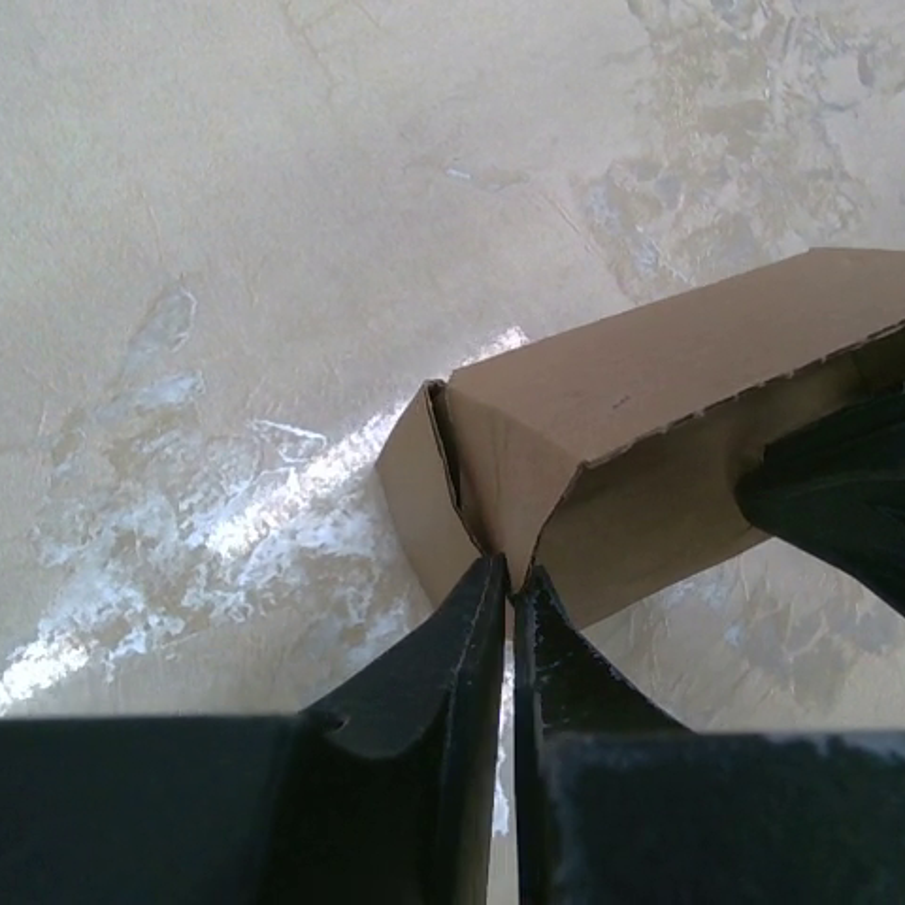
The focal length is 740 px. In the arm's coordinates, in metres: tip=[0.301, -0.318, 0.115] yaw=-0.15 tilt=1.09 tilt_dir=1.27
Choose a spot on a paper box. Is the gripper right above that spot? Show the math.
Paper box: at (587, 453)
Going straight down, the gripper lands at: (432, 599)
Gap right in the image: about -0.001 m
Gap up in the image: about 0.015 m
Image right, in the arm's axes = (cos(yaw), sin(yaw)) = (cos(-0.15), sin(-0.15)) = (0.989, -0.149)
Image up, in the arm's axes = (-sin(yaw), cos(yaw)) = (0.149, 0.989)
Move = gap right * image right + gap up * image up = -0.001 * (0.989, -0.149) + 0.015 * (0.149, 0.989) = (0.001, 0.015) m
Target = tip + move = (0.301, -0.318) + (0.001, 0.015) = (0.302, -0.303) m
Length of the move = sqrt(0.001^2 + 0.015^2) = 0.015 m
Lined up (within 0.02 m)? 0.015 < 0.02, so yes
